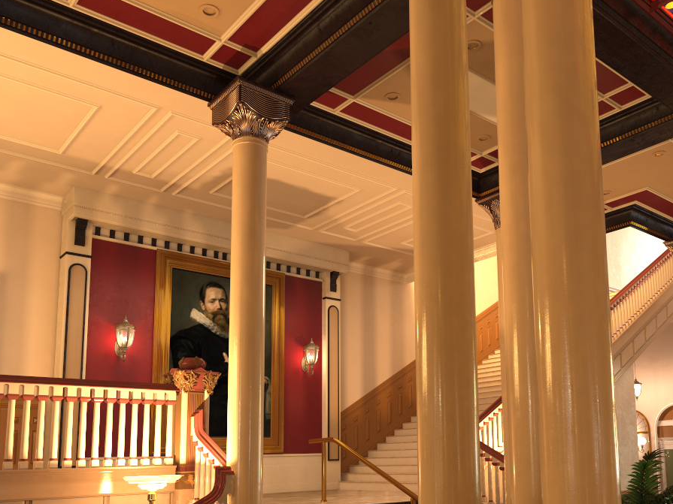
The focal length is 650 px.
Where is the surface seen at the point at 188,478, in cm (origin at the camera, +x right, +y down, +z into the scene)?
(-159, 246, 693)

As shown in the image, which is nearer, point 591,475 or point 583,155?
point 591,475

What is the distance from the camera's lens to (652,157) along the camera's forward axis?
9260 mm

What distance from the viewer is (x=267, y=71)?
7.27 metres

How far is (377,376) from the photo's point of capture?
550 inches

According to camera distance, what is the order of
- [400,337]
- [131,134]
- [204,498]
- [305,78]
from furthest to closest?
1. [400,337]
2. [131,134]
3. [305,78]
4. [204,498]

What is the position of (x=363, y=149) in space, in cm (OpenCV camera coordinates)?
(33, -126, 859)

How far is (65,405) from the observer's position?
384 inches

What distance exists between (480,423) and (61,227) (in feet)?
24.2

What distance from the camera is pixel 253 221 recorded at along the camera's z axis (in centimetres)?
677

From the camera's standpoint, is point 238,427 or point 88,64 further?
point 88,64

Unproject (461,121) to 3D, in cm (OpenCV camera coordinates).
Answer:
(72, -74, 395)

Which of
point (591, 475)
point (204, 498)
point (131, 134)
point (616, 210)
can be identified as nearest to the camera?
point (591, 475)

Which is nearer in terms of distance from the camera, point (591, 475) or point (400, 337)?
point (591, 475)

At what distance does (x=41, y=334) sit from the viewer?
10189mm

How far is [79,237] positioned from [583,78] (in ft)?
29.5

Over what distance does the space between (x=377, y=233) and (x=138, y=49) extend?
6391mm

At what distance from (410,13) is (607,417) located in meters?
2.75

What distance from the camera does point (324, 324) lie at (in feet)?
43.0

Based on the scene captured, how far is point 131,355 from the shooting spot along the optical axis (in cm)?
1068

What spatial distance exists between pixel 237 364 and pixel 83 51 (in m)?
3.24

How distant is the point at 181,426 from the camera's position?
279 inches

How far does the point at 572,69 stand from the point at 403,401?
38.6ft
